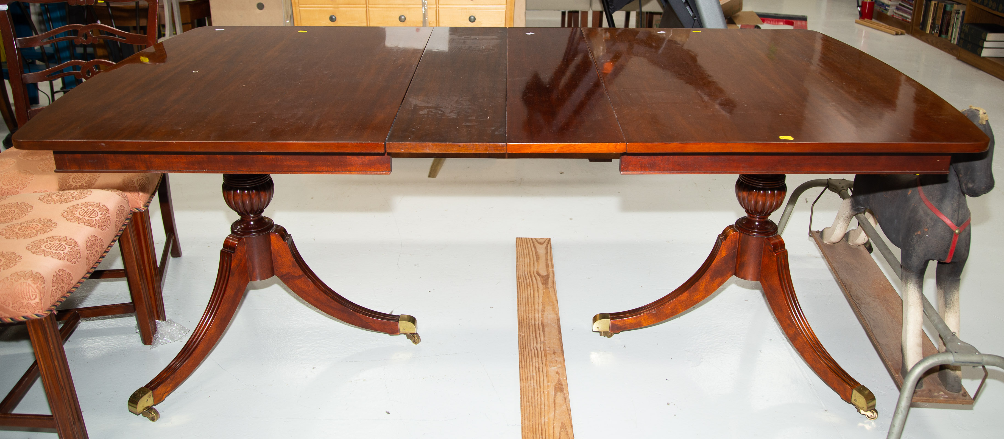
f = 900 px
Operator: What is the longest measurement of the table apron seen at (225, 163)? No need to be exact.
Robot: End to end, the table apron seen at (225, 163) spans about 0.7 m.
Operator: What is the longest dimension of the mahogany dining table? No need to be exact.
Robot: The physical length of the mahogany dining table comes to roughly 2.2 m.
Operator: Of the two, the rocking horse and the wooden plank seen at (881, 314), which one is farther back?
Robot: Between the rocking horse and the wooden plank seen at (881, 314), the more distant from the lens is the wooden plank.
